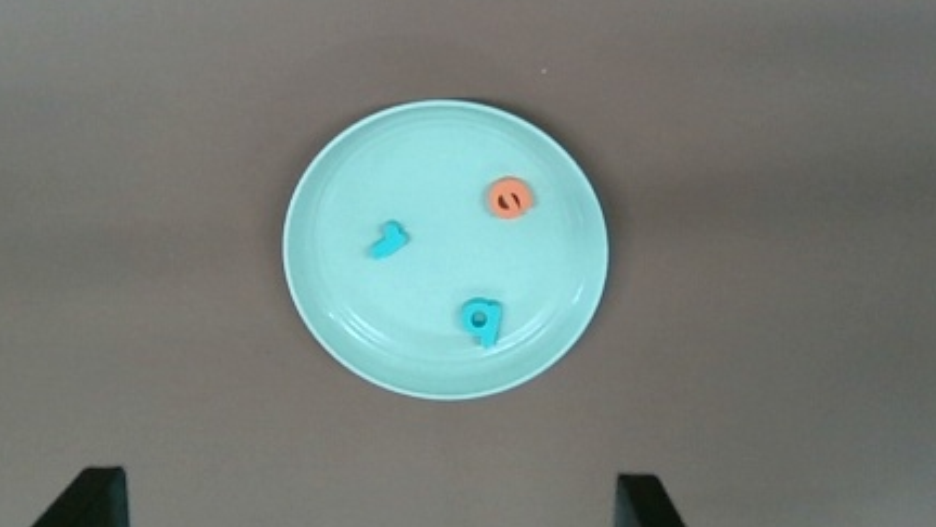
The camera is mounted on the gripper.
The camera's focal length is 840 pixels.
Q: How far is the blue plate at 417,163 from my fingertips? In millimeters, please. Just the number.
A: 361
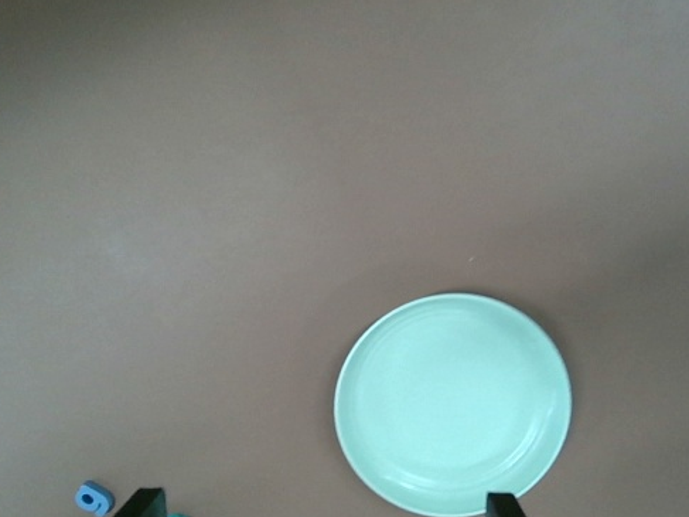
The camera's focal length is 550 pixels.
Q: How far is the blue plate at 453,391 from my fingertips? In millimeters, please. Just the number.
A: 329
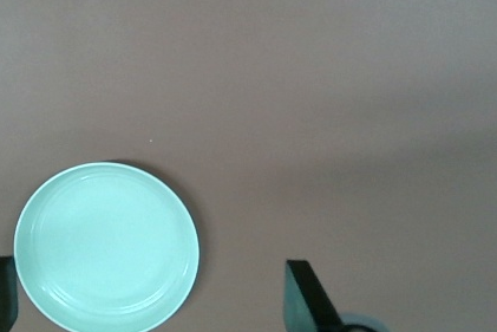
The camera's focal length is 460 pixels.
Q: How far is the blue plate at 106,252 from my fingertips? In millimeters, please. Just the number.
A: 370
